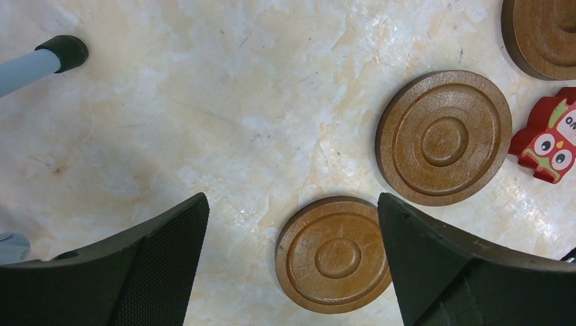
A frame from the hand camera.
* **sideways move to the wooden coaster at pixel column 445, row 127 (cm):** right: 12.2
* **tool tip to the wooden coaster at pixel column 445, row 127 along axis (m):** 0.091
